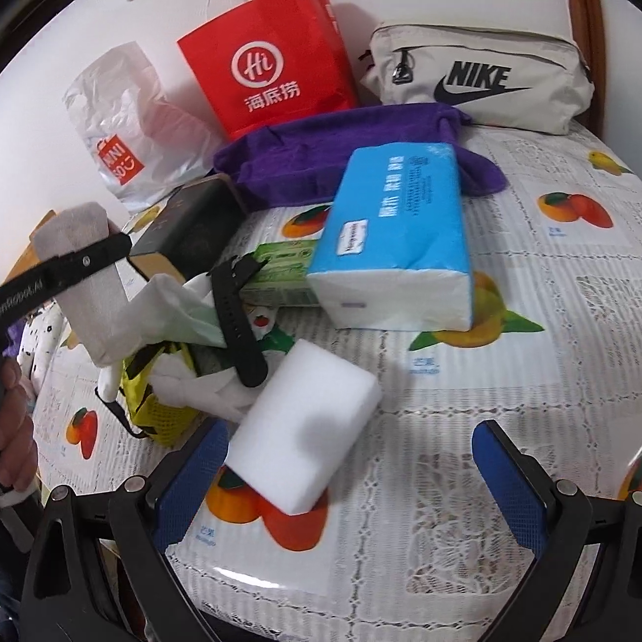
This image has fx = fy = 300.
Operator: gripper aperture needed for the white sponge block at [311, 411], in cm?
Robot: 5.0 cm
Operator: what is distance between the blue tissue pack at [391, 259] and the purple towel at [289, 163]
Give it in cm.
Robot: 31.1 cm
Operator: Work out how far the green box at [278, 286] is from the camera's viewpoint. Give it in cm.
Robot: 20.5 cm
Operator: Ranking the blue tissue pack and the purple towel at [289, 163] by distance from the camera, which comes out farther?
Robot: The purple towel
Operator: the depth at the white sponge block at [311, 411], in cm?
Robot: 13.7 cm
